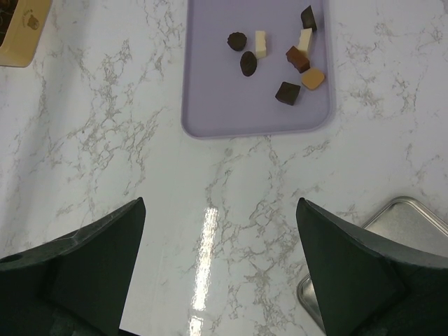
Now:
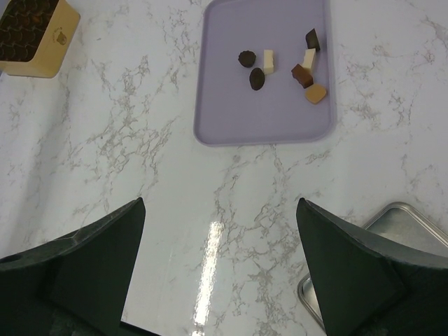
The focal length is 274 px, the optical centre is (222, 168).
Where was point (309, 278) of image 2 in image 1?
[308, 279]
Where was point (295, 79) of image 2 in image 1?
[290, 63]
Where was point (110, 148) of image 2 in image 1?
[93, 142]
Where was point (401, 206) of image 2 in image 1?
[406, 201]
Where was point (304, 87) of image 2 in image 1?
[300, 71]
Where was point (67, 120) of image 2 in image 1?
[45, 113]
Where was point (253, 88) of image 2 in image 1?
[245, 74]
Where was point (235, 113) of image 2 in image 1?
[226, 102]
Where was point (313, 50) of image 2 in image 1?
[310, 30]
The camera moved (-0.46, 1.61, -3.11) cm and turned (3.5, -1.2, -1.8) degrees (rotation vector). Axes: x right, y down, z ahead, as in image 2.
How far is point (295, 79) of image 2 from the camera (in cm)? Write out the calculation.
Match in image 1: (290, 63)
Lens distortion: small
Without the rotation = (290, 63) rotated by (-3.5, 1.2, 1.8) degrees = (298, 83)
Parallax in y = 83 − 79 = 4 px, too small to triangulate
Depth ≈ 44.1 cm
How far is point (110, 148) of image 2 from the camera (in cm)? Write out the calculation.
Match in image 1: (93, 142)
Lens distortion: small
Without the rotation = (93, 142) rotated by (-3.5, 1.2, 1.8) degrees = (101, 155)
Parallax in x = 101 − 110 = -9 px, too small to triangulate
Depth ≈ 52.3 cm
